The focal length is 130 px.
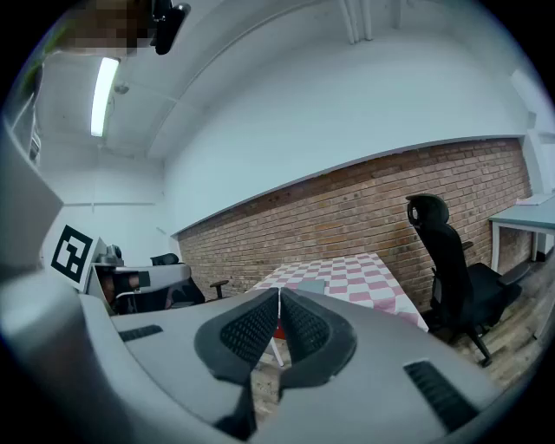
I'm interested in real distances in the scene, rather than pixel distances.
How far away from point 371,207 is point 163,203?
3412mm

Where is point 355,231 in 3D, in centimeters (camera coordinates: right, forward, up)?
(58.2, 91.6, -7.3)

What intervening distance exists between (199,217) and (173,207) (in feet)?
3.183

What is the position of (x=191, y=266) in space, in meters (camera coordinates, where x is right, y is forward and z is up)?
(-1.622, 2.102, -0.821)

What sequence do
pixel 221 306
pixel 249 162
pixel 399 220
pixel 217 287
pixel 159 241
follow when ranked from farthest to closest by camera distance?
1. pixel 159 241
2. pixel 217 287
3. pixel 249 162
4. pixel 399 220
5. pixel 221 306

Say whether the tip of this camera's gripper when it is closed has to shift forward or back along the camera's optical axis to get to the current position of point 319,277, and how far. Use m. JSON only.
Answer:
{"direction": "forward", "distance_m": 0.614}

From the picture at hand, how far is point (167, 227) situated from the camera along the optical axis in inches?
86.90

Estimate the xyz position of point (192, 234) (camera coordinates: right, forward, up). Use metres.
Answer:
(-1.433, 1.960, -0.203)

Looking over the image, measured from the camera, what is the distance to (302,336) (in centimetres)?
6.8

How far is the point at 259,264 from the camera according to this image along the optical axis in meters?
1.342

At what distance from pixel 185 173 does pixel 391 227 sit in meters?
2.666

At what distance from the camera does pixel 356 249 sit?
91.4 centimetres

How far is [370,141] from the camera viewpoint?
2.327 feet

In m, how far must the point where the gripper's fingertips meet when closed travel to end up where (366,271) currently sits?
0.728

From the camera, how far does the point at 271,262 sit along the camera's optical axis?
126.9 centimetres

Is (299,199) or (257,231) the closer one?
(299,199)

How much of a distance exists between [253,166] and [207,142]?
964 millimetres

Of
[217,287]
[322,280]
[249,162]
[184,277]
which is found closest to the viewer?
[184,277]

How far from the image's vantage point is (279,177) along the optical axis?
1.038 meters

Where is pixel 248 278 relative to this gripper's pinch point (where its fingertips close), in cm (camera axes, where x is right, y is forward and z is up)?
(-34.4, 132.2, -60.1)

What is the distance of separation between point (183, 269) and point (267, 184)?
1.015 metres

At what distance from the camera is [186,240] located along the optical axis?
83.00 inches

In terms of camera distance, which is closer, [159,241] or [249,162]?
[249,162]

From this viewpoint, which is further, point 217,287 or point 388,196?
point 217,287

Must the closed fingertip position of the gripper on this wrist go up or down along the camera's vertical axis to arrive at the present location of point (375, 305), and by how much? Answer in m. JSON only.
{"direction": "down", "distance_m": 0.250}

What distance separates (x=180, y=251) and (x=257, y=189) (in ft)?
7.599

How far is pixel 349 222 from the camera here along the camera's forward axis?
0.932 m
